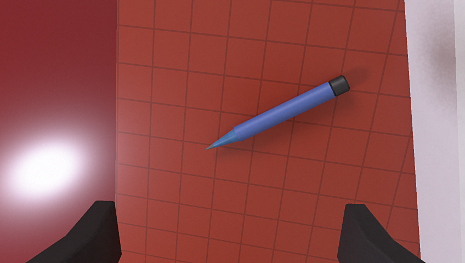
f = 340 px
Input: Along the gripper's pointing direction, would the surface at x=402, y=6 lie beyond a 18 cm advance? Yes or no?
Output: no
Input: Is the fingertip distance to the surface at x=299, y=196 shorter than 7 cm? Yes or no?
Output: no
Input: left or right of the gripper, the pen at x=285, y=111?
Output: right
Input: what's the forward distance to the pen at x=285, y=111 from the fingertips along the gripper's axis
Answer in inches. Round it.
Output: 4 in
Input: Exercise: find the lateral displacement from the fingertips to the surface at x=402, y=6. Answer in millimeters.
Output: right by 93 mm
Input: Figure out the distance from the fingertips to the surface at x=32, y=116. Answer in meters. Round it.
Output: 0.19 m
